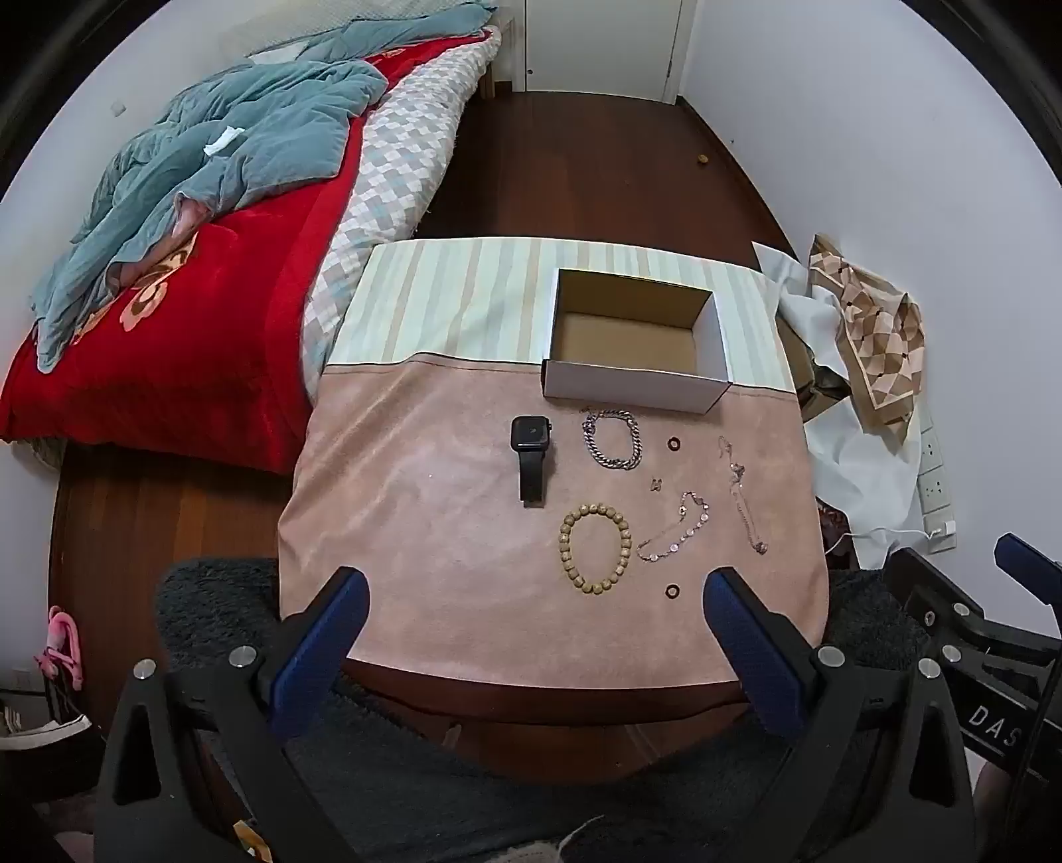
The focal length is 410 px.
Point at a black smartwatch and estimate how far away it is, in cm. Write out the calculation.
Position in the image: (531, 457)
Edges: (530, 415), (530, 506)
Span in the image = 506 - 415 = 91 px
Physical span ≈ 8.2 cm
Distance = focal length · physical span / span in the image = 410 · 8.2 / 91 = 36.9 cm
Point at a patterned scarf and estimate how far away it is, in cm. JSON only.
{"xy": [875, 331], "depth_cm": 63.8}
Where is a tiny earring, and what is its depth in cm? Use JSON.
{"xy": [657, 484], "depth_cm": 38.6}
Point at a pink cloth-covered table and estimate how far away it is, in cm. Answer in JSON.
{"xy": [425, 531], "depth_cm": 36.8}
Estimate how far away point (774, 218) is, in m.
1.11
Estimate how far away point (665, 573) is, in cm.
35.7
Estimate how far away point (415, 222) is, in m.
0.58
